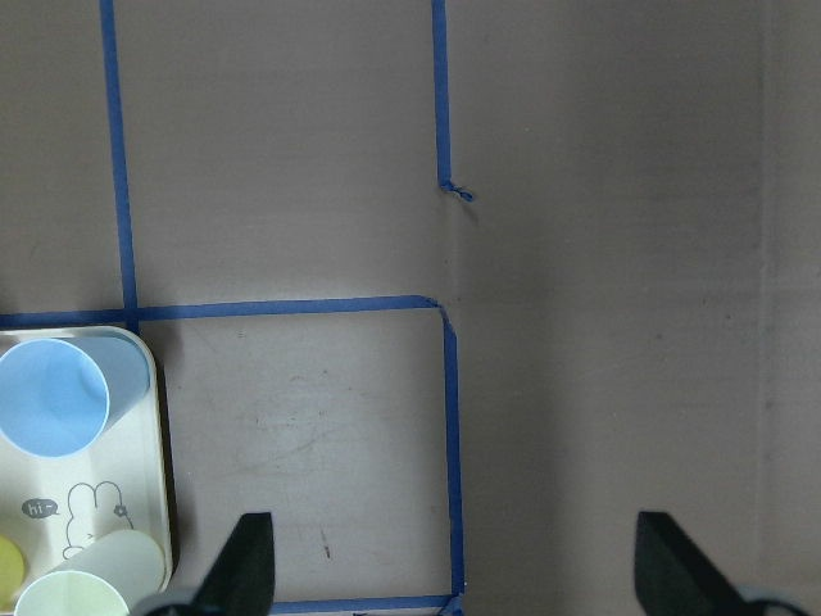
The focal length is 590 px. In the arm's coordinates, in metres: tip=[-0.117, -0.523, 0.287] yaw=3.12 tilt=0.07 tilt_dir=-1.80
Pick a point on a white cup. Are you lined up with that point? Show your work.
White cup: at (93, 590)
Spot straight below the gripper: (427, 368)
Gap right in the image ≈ -0.263 m
Gap up in the image ≈ -0.169 m
Image right, in the arm's axes = (cos(yaw), sin(yaw)) = (cos(3.12), sin(3.12)) = (-1.000, 0.022)
Image up, in the arm's axes = (-sin(yaw), cos(yaw)) = (-0.022, -1.000)
Move = gap right × image right + gap up × image up = -0.263 × (-1.000, 0.022) + (-0.169) × (-0.022, -1.000) = (0.267, 0.163) m
Target = tip + move = (-0.117, -0.523) + (0.267, 0.163) = (0.150, -0.360) m
Distance to move = √(0.267² + 0.163²) = 0.313 m
Lined up (within 0.02 m)? 0.313 ≥ 0.02, so no
